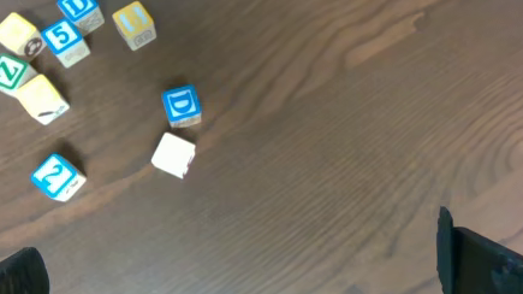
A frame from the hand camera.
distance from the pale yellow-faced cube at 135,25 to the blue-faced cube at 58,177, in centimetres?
16.4 cm
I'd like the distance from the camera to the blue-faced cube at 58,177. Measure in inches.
13.5 in
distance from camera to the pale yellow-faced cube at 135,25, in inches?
15.4 in
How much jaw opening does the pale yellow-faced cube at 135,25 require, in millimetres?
34 mm
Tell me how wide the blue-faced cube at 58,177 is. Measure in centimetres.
4.0 cm
